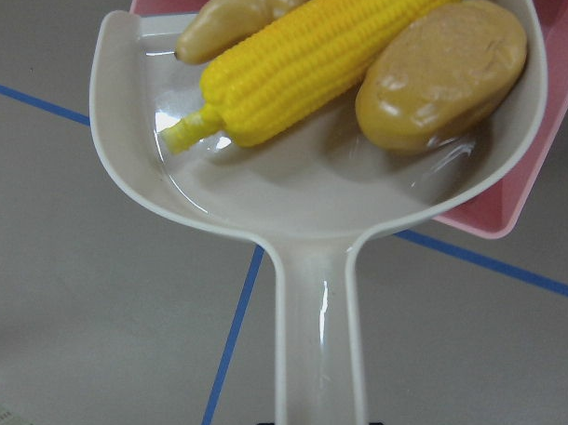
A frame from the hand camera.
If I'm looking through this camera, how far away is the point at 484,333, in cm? ~39 cm
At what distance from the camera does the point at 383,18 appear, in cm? ~18 cm
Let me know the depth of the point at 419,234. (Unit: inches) ~16 in
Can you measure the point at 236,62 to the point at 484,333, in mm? ~339 mm
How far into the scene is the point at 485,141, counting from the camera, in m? ~0.19 m
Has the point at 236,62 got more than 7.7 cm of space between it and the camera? yes
